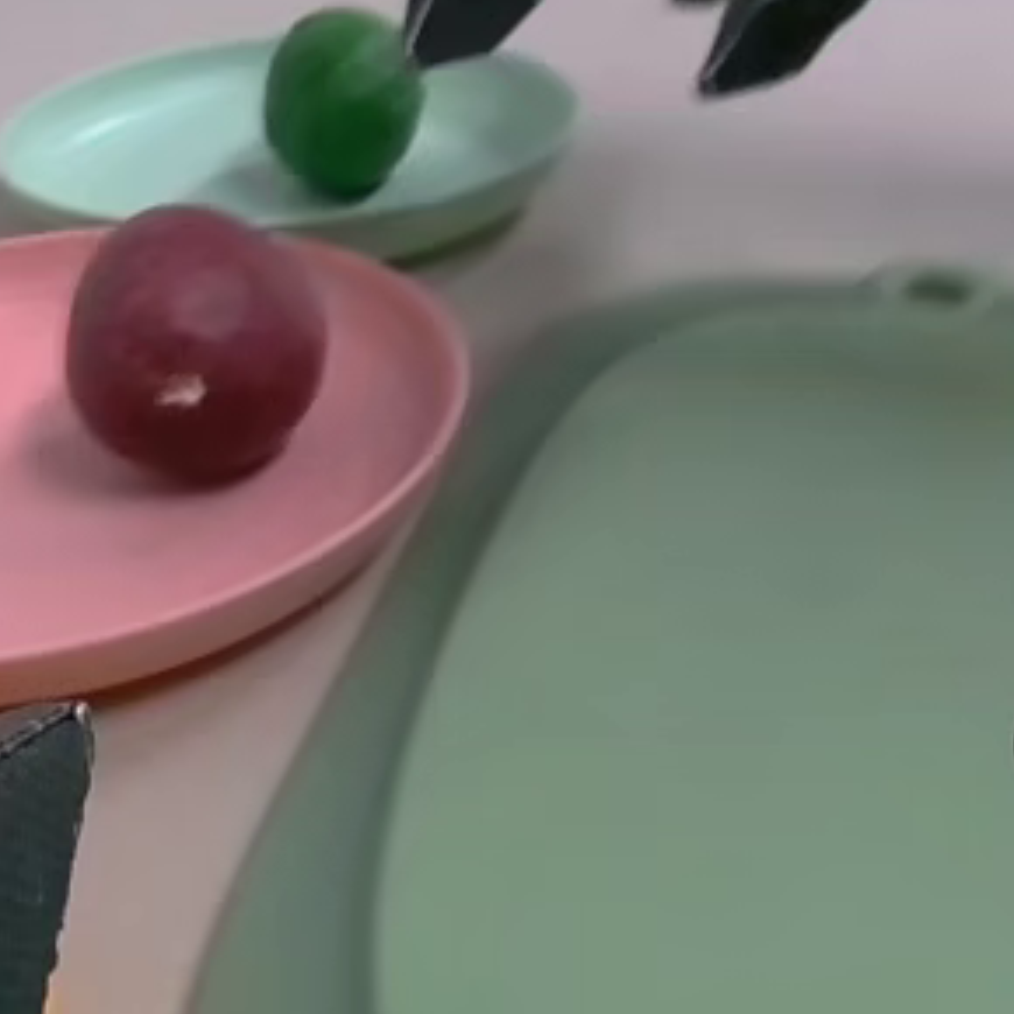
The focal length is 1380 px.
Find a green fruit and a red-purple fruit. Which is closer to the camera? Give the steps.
Green fruit: at (344, 96), depth ~ 43.5 cm
Red-purple fruit: at (197, 316), depth ~ 30.2 cm
Compare the depths: 30.2 < 43.5
Closer to the camera: red-purple fruit
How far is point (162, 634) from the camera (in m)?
0.258
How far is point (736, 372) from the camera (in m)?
0.357
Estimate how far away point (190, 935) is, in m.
0.223
